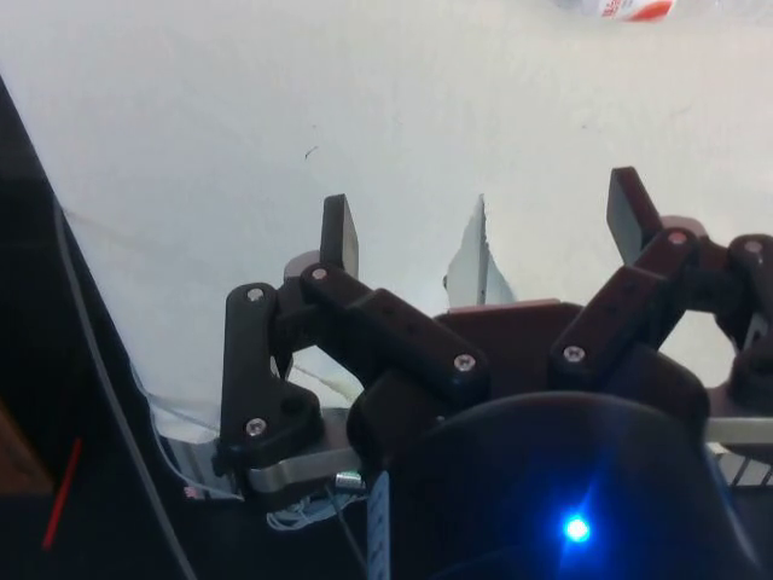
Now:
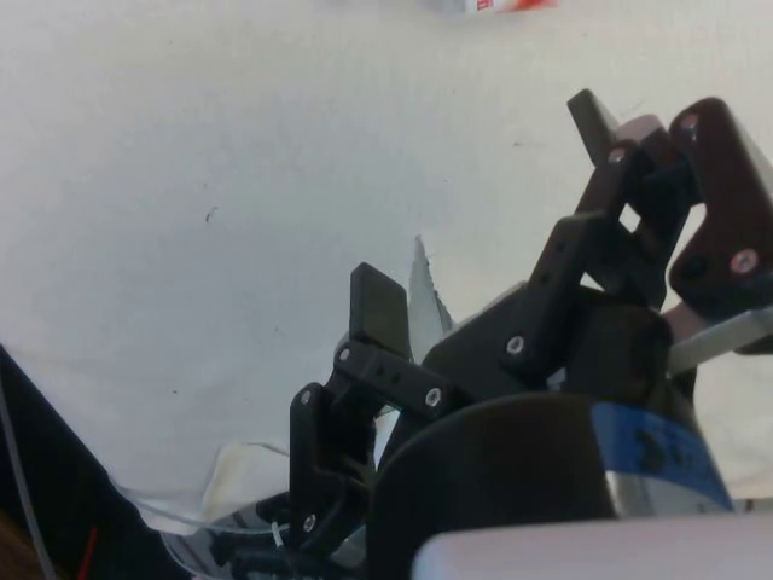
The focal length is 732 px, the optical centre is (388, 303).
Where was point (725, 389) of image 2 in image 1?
[693, 355]
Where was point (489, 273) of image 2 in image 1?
[532, 234]
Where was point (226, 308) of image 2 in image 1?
[298, 237]
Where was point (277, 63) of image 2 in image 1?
[408, 30]
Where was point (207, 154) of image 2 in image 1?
[324, 98]
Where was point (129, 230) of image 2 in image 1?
[234, 156]
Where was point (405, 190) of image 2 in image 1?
[482, 153]
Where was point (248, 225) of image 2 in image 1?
[340, 165]
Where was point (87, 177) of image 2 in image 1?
[212, 103]
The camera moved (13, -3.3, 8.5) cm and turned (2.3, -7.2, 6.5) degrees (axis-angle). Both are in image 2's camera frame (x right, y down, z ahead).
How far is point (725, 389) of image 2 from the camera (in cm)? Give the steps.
In image 1: (693, 355)
Lens distortion: small
With the camera's turn undone = (693, 355) rotated by (-2.3, 7.2, -6.5) degrees = (815, 346)
Parallax in x = 815 - 725 = 90 px
Pixels from centre = 815 - 388 = 427 px
Depth = (focal length * move right - pixels from centre * move ahead) / parallax = (732 * 13 - 427 * 8.5) / 90 = (9516 - 3629.5) / 90 = 5886.5 / 90 = 65.4 cm
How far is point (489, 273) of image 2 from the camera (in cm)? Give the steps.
In image 1: (532, 234)
Lens distortion: small
With the camera's turn undone = (532, 234) rotated by (-2.3, 7.2, -6.5) degrees = (622, 240)
Parallax in x = 622 - 489 = 133 px
Pixels from centre = 622 - 388 = 234 px
Depth = (focal length * move right - pixels from centre * move ahead) / parallax = (732 * 13 - 234 * 8.5) / 133 = (9516 - 1989) / 133 = 7527 / 133 = 56.6 cm
